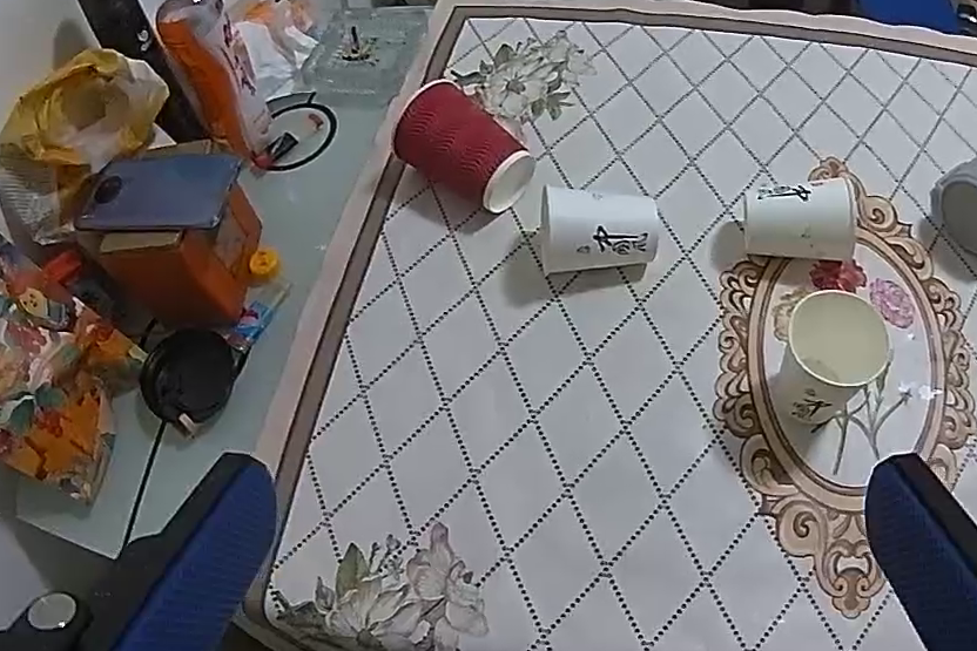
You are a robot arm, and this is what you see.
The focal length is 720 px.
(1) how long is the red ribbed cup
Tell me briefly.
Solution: My estimate is 128 millimeters.
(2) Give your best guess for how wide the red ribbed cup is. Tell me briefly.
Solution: roughly 74 millimeters
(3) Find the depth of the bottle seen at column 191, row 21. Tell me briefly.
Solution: Roughly 573 millimeters.
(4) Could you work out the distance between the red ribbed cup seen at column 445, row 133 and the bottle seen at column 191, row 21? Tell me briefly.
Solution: Somewhere around 262 millimeters.
